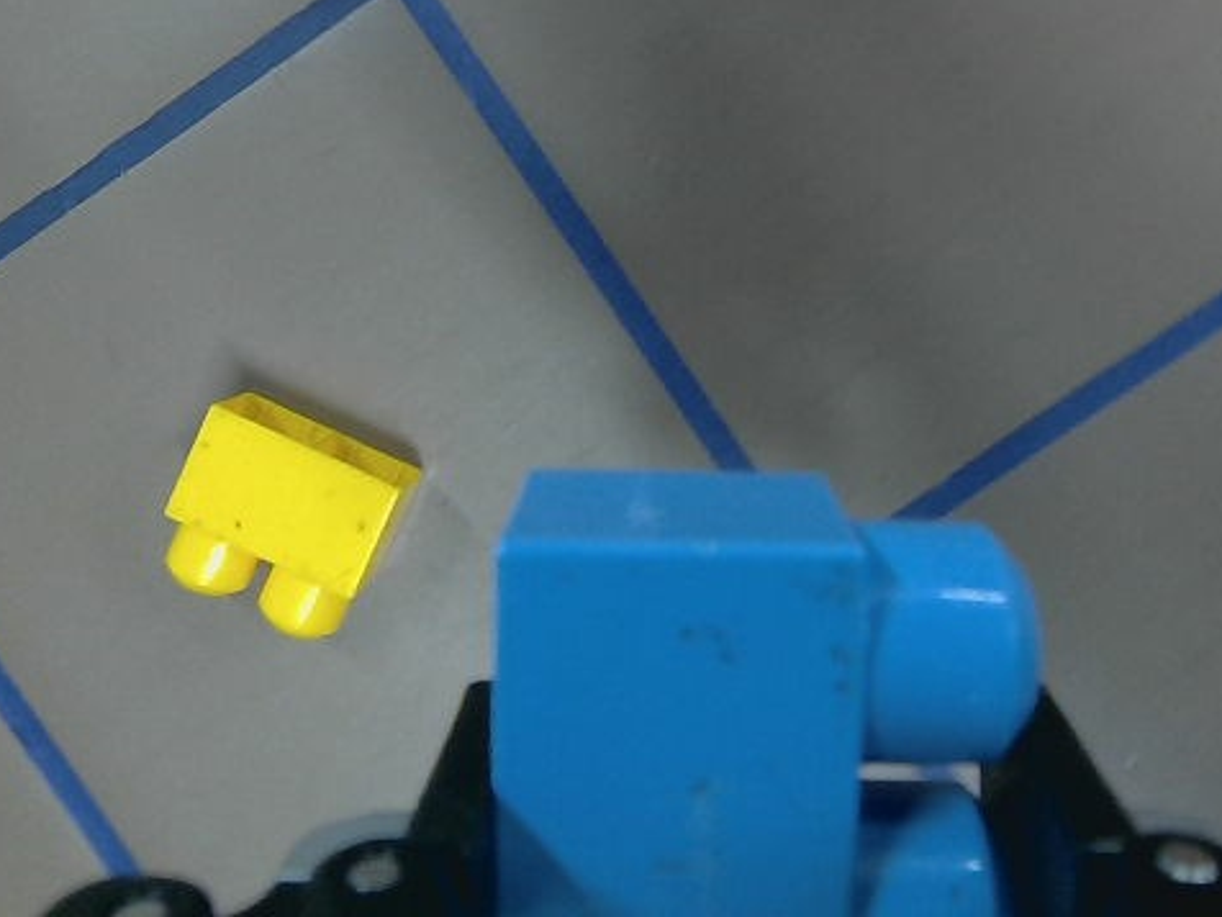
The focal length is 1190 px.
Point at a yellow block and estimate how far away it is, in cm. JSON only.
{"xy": [281, 491], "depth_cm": 35.2}
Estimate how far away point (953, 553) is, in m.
0.130
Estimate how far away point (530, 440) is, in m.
0.384
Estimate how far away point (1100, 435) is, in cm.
38.5
